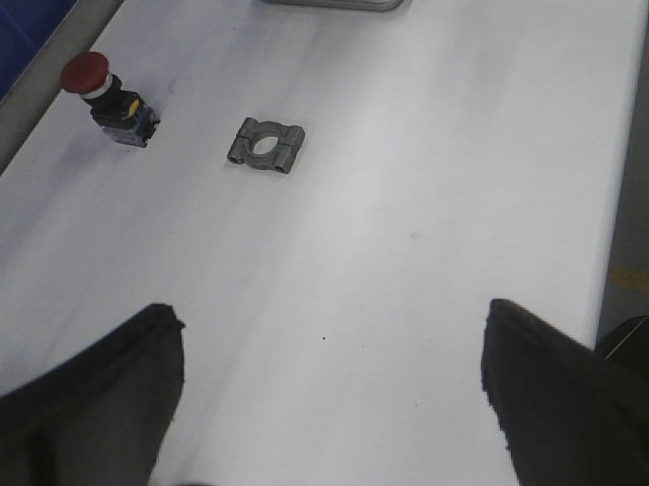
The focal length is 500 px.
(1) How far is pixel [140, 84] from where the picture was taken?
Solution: 464mm.
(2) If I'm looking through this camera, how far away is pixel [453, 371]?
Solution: 284mm.
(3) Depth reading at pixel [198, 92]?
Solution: 441mm.
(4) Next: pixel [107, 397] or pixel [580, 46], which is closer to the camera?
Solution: Pixel [107, 397].
